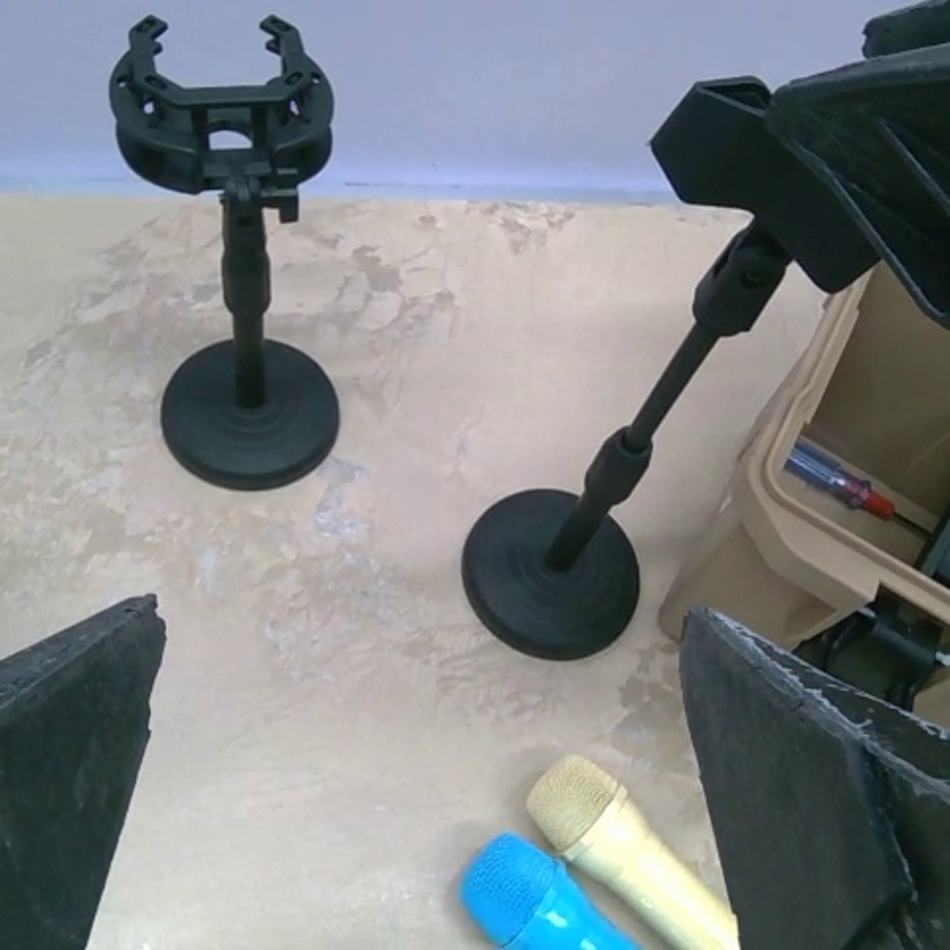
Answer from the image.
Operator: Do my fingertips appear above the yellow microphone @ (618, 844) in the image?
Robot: Yes.
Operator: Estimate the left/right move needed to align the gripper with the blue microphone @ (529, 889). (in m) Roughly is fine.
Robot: About 0.04 m right.
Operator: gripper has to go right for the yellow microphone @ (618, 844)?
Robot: Yes.
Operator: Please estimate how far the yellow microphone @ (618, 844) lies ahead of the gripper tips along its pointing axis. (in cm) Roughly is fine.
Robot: 6 cm.
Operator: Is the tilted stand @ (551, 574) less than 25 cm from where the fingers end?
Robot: No.
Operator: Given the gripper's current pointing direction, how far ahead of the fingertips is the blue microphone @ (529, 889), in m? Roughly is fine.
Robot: 0.04 m from the fingertips.
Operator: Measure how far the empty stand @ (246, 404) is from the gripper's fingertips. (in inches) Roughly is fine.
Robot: Roughly 16 in.
